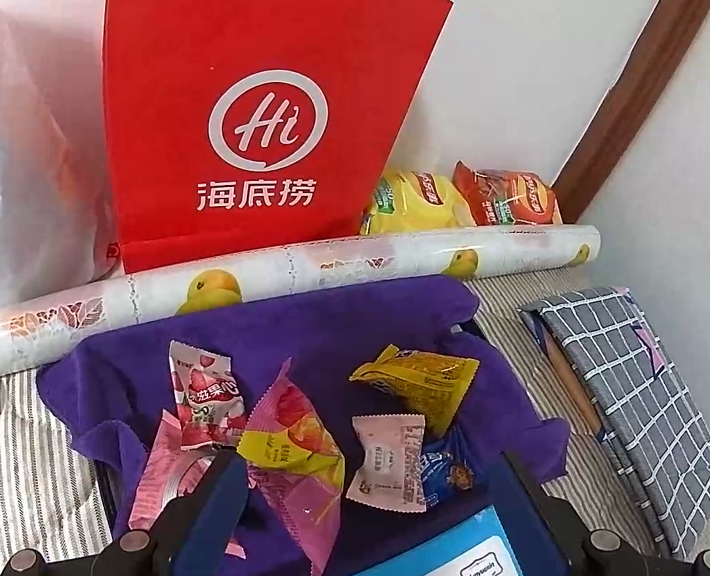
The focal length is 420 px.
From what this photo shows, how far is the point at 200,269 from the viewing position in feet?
0.958

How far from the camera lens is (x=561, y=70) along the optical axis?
1.627ft

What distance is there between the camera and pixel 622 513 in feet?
1.023

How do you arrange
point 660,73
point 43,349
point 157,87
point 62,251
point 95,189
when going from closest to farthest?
1. point 157,87
2. point 43,349
3. point 62,251
4. point 95,189
5. point 660,73

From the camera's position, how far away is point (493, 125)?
53.9 centimetres

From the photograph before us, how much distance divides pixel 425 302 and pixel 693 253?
501 millimetres

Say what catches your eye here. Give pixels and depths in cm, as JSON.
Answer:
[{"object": "folded checked cloth", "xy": [635, 394], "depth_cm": 39.6}, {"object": "red paper bag", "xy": [268, 114], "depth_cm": 26.8}, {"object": "rolled fruit-print sheet", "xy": [241, 284], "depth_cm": 30.5}, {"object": "purple cloth", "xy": [309, 324], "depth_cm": 33.9}]

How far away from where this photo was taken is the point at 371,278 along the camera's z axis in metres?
0.366

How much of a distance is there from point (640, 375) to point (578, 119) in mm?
429

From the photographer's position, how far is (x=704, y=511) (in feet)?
1.007

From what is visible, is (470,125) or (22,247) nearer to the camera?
(22,247)

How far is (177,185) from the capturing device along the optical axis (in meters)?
0.283

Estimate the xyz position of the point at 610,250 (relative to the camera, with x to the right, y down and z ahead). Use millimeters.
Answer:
(459, -84, 654)

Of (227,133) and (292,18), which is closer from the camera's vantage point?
(292,18)

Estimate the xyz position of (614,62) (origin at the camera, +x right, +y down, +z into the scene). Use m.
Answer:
(0.405, -0.385, 0.504)

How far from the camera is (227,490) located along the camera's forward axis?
0.307 ft

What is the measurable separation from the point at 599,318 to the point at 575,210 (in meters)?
0.323

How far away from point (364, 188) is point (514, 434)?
9.78 inches
